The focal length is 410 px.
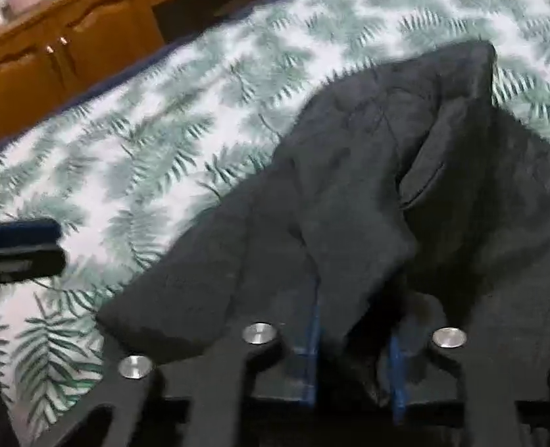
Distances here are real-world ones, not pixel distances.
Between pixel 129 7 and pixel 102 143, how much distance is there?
92.6 cm

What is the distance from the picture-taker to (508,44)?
0.444 meters

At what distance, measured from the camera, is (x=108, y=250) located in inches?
14.32

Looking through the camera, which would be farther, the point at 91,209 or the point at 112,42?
the point at 112,42

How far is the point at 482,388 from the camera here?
64 millimetres

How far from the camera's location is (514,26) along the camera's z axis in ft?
1.567

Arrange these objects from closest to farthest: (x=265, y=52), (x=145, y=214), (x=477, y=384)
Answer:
(x=477, y=384), (x=145, y=214), (x=265, y=52)

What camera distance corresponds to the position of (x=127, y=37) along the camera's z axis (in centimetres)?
123.1

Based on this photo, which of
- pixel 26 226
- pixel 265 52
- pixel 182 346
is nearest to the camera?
pixel 182 346

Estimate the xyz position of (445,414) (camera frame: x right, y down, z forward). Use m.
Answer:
(0.031, 0.040, 0.070)

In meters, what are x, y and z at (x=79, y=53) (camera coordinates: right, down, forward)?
(-0.659, -0.506, 1.125)

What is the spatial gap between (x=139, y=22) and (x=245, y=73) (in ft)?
3.007

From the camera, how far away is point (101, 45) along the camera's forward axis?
3.846ft

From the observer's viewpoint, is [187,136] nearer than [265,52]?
Yes

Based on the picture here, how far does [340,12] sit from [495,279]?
0.685m

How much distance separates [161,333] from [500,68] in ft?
1.488

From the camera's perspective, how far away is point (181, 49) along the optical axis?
83.2cm

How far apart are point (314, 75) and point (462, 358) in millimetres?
513

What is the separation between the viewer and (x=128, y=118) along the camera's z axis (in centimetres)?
58.5

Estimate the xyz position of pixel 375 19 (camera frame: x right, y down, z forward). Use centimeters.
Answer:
(17.3, -36.2, 64.0)

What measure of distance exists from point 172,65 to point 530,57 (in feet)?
2.182

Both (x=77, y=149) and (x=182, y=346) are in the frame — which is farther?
(x=77, y=149)

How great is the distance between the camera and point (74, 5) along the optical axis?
3.486ft
